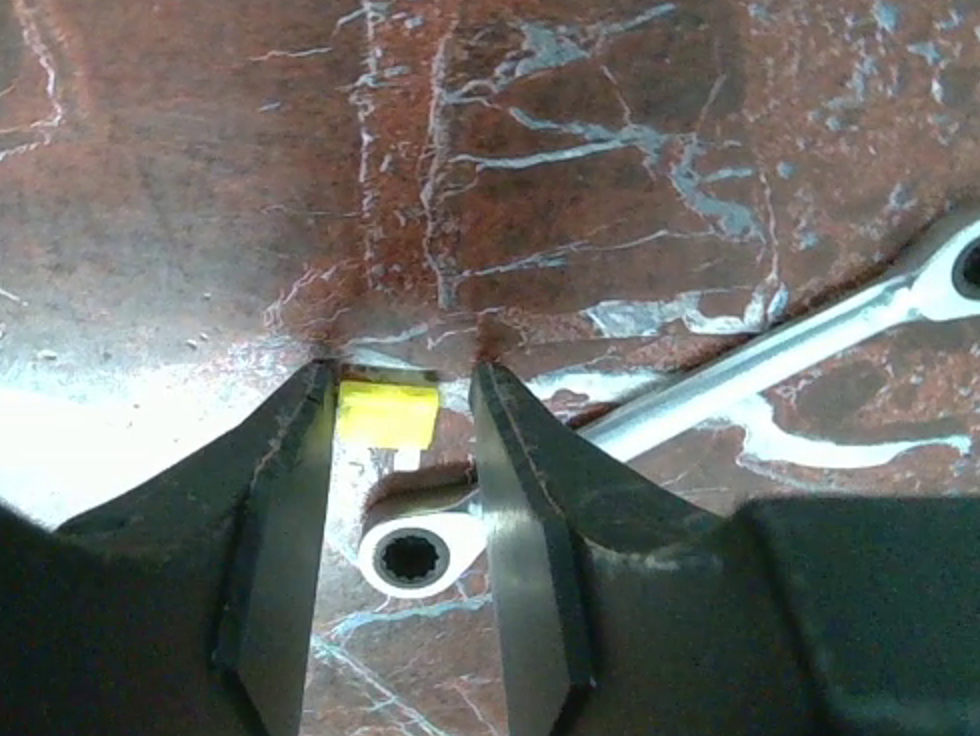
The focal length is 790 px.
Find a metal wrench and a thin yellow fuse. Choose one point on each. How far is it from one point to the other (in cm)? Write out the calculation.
Metal wrench: at (975, 263), depth ≈ 13.5 cm
Thin yellow fuse: at (379, 415), depth ≈ 14.9 cm
Difference in the image plane ≈ 10.8 cm
Depth difference = 14.9 − 13.5 = 1.4 cm
Total distance = √(difference in the image plane² + depth difference²) = √(10.8² + 1.4²) = 10.9 cm
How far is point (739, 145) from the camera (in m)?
0.131
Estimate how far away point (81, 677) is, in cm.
4.9
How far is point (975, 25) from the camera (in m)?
0.123
